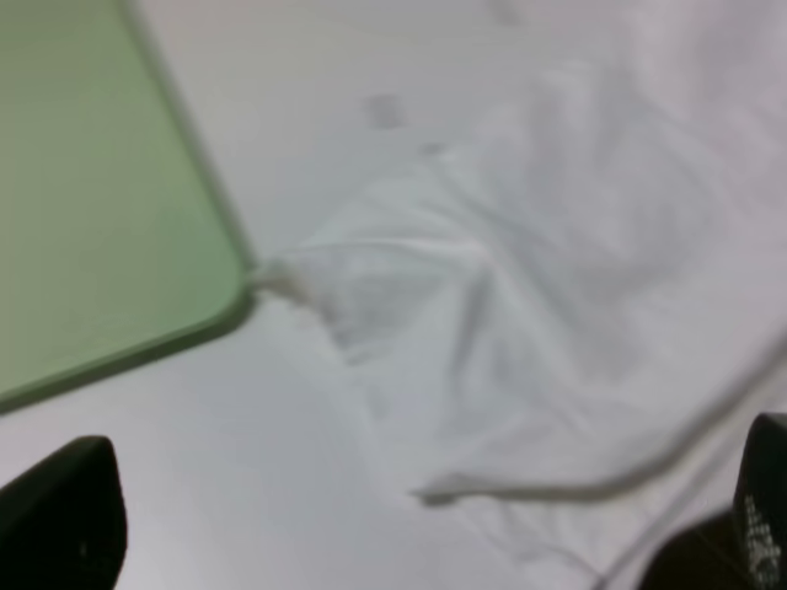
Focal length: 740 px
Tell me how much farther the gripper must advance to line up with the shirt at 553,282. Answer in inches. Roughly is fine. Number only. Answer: 11
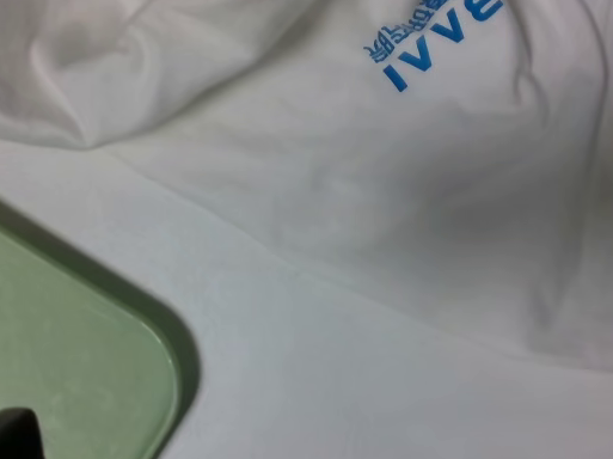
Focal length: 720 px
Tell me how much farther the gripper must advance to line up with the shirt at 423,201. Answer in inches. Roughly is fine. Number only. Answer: 7
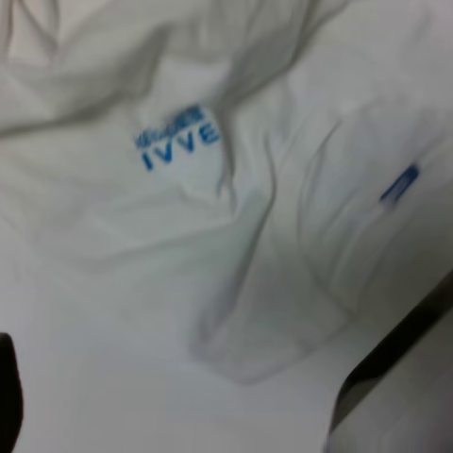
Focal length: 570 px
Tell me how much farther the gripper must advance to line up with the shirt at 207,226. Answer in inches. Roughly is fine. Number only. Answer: 8
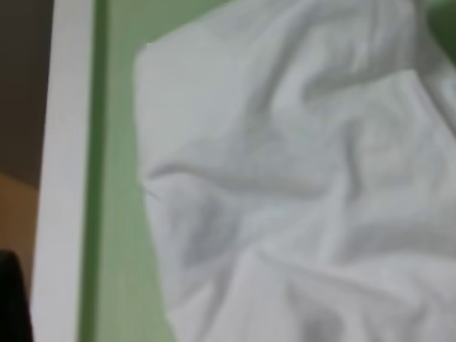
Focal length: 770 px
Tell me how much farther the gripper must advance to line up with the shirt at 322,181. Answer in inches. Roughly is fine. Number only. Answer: 10
